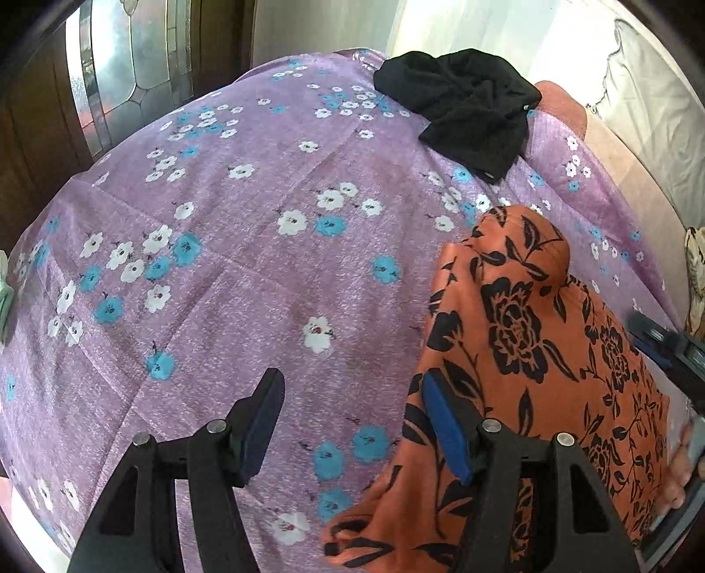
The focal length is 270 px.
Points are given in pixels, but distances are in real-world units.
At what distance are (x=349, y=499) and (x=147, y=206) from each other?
0.261m

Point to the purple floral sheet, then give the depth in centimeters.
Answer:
[246, 273], 16.3 centimeters

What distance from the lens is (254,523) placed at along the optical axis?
9.4 cm

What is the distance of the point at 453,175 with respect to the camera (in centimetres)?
26.9

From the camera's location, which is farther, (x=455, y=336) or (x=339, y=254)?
(x=339, y=254)

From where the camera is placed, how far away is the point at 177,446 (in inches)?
2.52

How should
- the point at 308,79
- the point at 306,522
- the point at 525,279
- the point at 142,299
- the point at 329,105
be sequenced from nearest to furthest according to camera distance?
the point at 306,522, the point at 142,299, the point at 525,279, the point at 329,105, the point at 308,79

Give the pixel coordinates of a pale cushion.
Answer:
(651,110)

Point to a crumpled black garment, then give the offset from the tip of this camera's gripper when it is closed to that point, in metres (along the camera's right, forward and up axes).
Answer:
(466,115), offset (0.157, 0.147, 0.289)

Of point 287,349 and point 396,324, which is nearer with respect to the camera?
point 287,349

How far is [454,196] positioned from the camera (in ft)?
0.817

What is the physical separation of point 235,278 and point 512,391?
0.185 metres

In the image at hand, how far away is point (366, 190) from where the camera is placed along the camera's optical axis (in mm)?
225

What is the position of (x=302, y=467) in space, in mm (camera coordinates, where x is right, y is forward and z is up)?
(-24, 116, -82)

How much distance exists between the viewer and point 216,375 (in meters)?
0.129

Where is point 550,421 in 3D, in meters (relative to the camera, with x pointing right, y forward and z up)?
(0.133, 0.131, -0.079)

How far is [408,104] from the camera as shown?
317 mm

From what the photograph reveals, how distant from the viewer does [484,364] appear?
0.447 feet

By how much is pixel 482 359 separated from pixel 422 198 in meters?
0.166

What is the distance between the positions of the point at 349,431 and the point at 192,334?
103 mm
